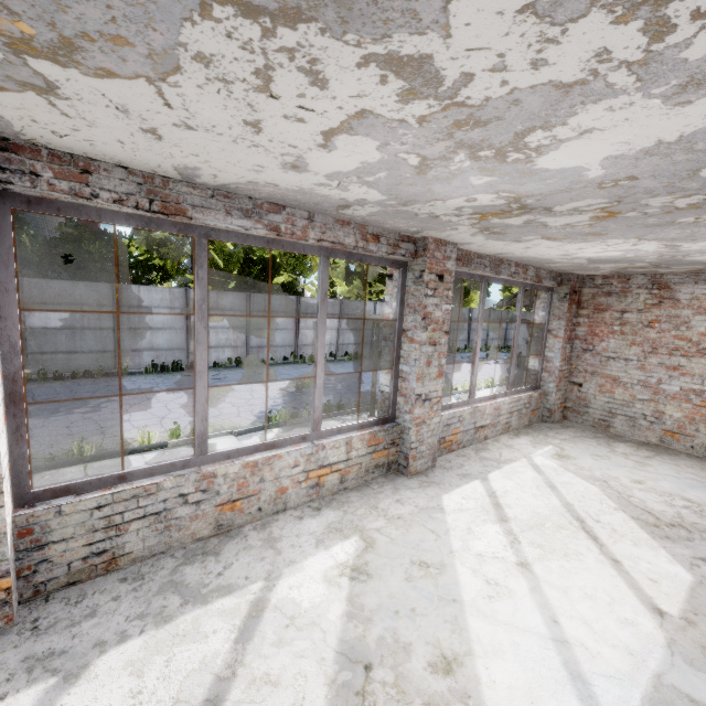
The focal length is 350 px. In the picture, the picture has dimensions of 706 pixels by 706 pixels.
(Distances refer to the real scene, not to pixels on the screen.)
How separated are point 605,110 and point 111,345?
1758 cm

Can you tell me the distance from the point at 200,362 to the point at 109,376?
13981 millimetres

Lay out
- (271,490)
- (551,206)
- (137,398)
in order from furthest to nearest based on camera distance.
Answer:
(137,398)
(271,490)
(551,206)

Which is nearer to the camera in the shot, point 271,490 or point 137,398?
point 271,490

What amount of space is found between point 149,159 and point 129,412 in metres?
9.88

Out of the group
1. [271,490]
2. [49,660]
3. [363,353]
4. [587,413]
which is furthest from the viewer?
[363,353]

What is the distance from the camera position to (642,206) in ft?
9.16

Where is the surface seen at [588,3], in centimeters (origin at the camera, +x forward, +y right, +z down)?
(102, 68, -100)

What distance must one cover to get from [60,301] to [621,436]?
60.4ft

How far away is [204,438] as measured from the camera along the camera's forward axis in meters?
3.34

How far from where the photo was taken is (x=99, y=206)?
259cm

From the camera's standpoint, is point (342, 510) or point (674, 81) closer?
point (674, 81)

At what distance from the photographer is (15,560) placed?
2.52 m

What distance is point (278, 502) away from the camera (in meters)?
3.82

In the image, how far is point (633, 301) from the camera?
6.90 metres

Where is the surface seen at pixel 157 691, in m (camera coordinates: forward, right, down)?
(2.07, -1.15, 1.98)

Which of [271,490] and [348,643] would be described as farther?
[271,490]

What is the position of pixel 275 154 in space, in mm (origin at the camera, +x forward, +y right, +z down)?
(2213, -488, -1241)

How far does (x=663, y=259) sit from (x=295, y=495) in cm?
603

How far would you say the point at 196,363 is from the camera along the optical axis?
3.20m

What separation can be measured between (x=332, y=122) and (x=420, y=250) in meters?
2.89

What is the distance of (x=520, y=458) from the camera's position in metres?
5.70

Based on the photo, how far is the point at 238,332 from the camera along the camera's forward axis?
18.3 m
